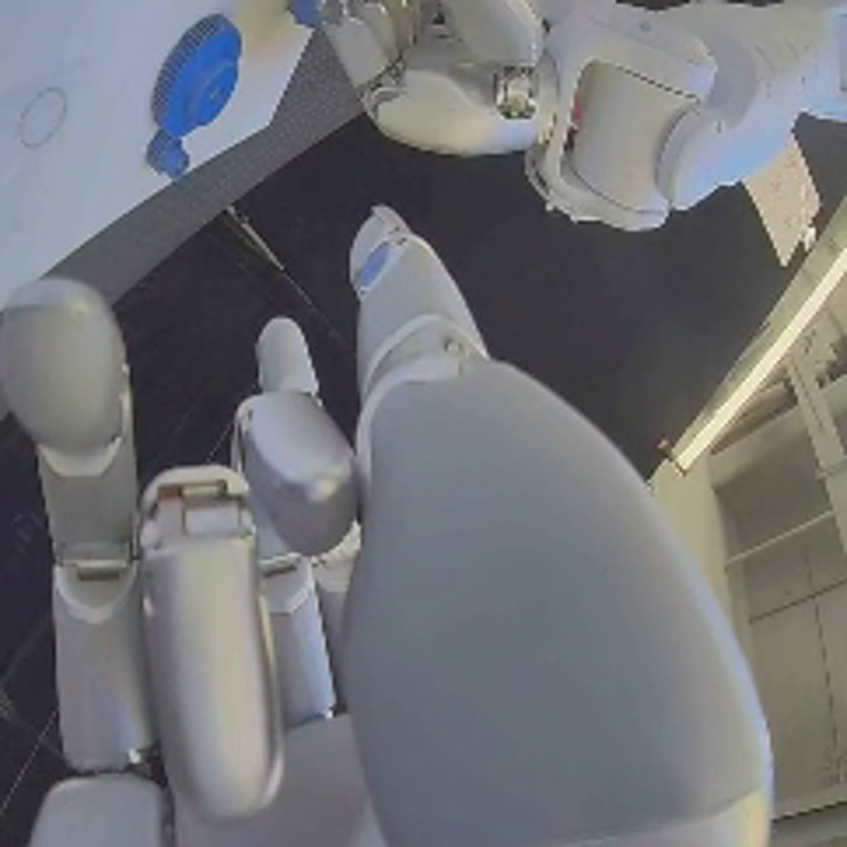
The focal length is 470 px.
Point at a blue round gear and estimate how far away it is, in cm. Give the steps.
Location: (194, 71)
Edges: (169, 136), (226, 20)
Size in pixels = √((226 - 169)² + (136 - 20)²) = 129 px
Physical size ≈ 6.0 cm
Distance = focal length × physical size / size in pixels = 470 × 6.0 / 129 = 21.9 cm
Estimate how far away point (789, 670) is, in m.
2.231
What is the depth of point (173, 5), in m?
0.168
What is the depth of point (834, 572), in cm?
217.8
